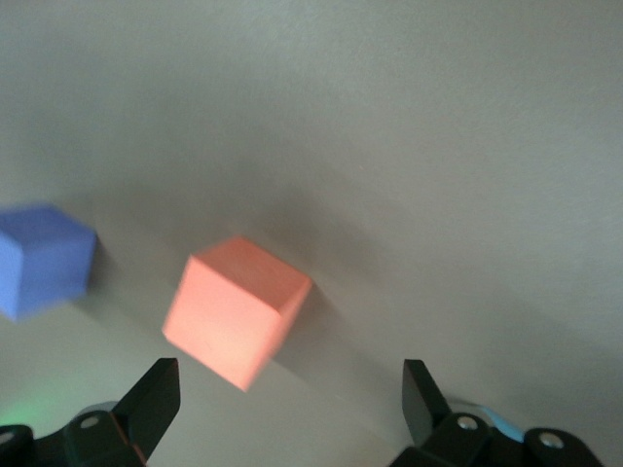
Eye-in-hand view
Between point (207, 339) and point (90, 100), which is nearer the lens? Answer in a sentence.

Point (207, 339) is nearer.

What distance separates point (167, 390) from the camera? Tell me briefly.

Depth: 0.140 meters.

From the camera, how far is point (246, 52)? Answer in a sentence.

The depth is 0.242 meters.

Guess how far point (166, 211) is from the lens. Tell me briefly.

0.286 meters, roughly.

Which has the lower depth value, point (374, 394) or point (568, 46)? Tell me briefly.

Point (568, 46), I think.

Estimate how far point (374, 394) lies from point (166, 211) in the physical scene. Tell me briefly.

Just about 0.204 meters.

How far does point (90, 100) sit from point (207, 339)? Tell me briefly.

Approximately 0.206 meters.

